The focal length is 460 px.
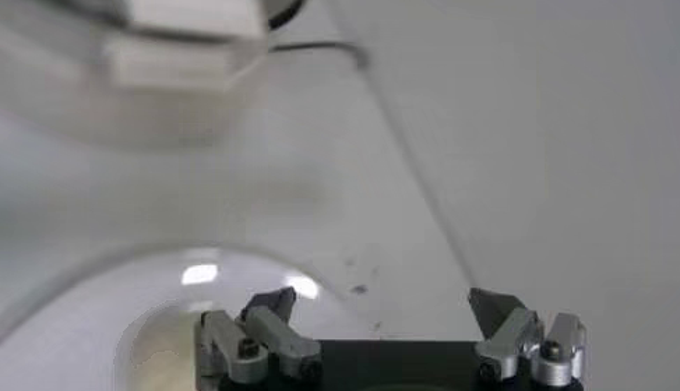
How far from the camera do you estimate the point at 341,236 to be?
438mm

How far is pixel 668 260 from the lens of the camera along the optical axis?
37.3 cm

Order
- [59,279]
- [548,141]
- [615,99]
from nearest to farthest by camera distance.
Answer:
[59,279], [615,99], [548,141]

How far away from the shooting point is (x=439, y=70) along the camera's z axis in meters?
0.586

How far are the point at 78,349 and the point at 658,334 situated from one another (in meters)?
0.461

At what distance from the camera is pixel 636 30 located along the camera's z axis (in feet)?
1.274

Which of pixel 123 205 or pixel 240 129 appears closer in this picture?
pixel 123 205

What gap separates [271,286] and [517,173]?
0.306 meters

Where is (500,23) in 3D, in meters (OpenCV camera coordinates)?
(0.188, -0.201, 0.521)

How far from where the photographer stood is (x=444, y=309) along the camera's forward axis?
0.454 metres

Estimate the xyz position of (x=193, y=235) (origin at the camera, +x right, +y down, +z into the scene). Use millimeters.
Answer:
(-119, 32, 379)

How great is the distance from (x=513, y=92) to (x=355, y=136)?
0.623 ft

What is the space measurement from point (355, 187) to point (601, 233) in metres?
0.243

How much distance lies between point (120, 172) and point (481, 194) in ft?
1.245

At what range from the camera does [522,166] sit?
0.506 m

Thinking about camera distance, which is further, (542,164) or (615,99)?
(542,164)

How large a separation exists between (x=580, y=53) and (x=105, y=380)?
494 millimetres

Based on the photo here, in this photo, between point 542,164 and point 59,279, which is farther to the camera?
point 542,164

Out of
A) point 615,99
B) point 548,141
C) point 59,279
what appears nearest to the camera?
point 59,279

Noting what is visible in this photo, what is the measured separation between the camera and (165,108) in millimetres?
418

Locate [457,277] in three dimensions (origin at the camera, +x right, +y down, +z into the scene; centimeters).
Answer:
(12.3, 8.5, 47.5)

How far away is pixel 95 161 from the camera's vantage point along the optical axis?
1.236ft

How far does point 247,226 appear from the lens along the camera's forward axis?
1.316 ft
